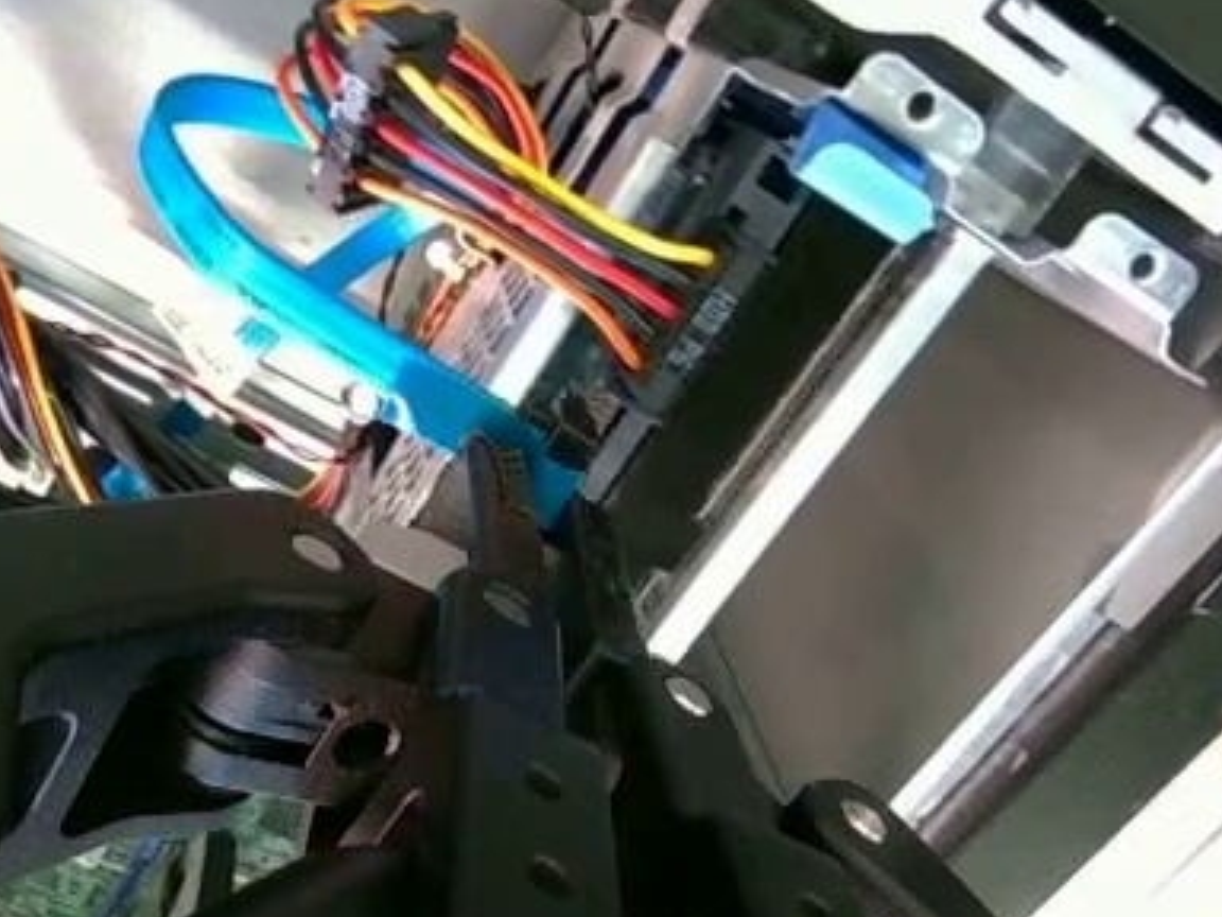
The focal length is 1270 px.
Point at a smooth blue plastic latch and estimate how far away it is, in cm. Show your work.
Location: (854, 163)
Opposite edges: (802, 130), (938, 219)
Size in pixels = √((938 − 802)² + (219 − 130)²) = 163 px
Real size ≈ 1.9 cm
Distance from the camera = focal length × real size ÷ size in pixels = 1270 × 1.9 ÷ 163 = 14.8 cm
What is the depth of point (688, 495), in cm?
17.3
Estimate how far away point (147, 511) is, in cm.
11.0
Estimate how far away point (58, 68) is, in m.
0.28
